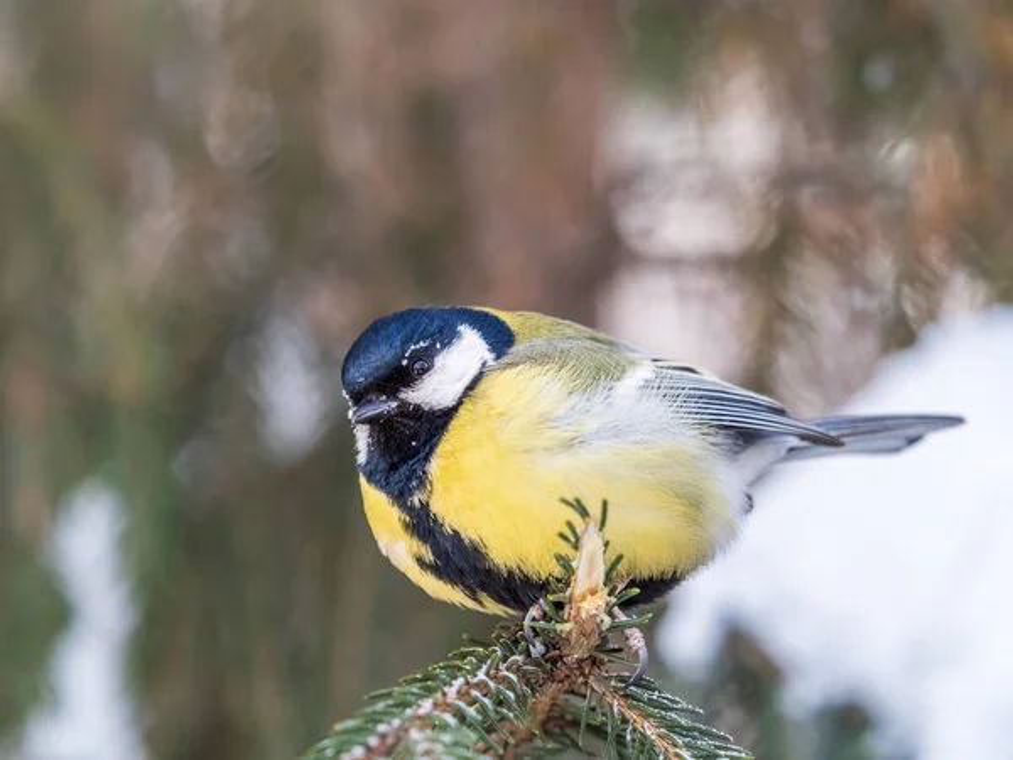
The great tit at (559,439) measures 2 inches across.
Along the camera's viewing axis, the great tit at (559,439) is 13 inches out.
